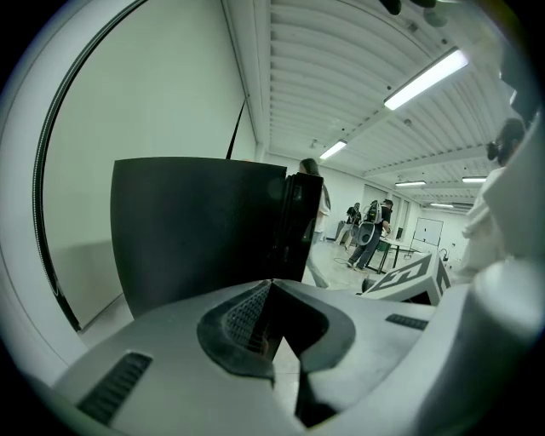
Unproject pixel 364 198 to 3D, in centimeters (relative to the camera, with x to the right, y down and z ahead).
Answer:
(383.3, -82.4, 464.1)

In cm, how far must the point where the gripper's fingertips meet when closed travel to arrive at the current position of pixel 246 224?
8.1

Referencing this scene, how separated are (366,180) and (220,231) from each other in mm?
6163

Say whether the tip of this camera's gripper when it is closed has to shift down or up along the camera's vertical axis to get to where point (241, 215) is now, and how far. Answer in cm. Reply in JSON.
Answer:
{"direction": "up", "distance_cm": 5.8}

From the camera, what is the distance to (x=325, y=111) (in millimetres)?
1935

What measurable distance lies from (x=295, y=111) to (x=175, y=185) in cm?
296.2

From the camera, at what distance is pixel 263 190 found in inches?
6.17

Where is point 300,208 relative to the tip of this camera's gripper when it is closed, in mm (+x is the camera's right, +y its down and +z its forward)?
(26, -66, 42)

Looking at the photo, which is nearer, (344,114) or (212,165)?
(212,165)

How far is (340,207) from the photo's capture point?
4602 millimetres

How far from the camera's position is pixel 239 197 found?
0.519ft

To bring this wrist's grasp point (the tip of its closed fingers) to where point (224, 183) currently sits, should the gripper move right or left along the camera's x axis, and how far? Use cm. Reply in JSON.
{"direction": "left", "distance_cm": 6.9}

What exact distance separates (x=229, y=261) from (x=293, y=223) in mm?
101

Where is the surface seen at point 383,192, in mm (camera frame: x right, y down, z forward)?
(4962, -1154, 4645)

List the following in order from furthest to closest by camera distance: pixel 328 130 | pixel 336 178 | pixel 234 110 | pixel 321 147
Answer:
pixel 336 178
pixel 321 147
pixel 328 130
pixel 234 110

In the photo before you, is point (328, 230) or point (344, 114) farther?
point (328, 230)

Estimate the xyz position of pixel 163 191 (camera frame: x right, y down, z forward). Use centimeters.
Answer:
(-16.2, -4.1, 15.7)

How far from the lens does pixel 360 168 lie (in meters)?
4.04

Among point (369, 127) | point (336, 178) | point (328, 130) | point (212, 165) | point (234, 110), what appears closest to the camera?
point (212, 165)

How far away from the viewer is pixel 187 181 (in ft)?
0.51

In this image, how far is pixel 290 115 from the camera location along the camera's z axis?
2.29m

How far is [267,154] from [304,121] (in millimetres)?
2063

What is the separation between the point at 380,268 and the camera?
7.579ft

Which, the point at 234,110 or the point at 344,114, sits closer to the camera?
the point at 234,110

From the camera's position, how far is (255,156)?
3.31 meters

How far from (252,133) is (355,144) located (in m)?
2.57

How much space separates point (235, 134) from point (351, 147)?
3059 mm
